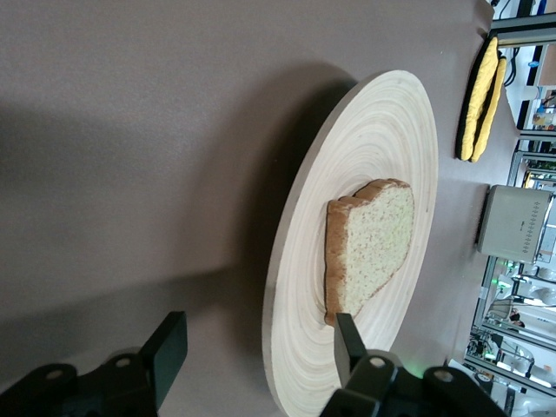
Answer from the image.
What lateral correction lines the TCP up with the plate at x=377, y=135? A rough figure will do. 0.09 m to the right
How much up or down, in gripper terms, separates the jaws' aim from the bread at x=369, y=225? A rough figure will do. 0.04 m up
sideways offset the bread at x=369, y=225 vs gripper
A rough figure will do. 0.09 m to the right
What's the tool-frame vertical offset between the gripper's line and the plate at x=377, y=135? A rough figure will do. 0.12 m up
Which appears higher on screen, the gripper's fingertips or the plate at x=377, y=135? the plate at x=377, y=135
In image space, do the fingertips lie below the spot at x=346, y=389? no
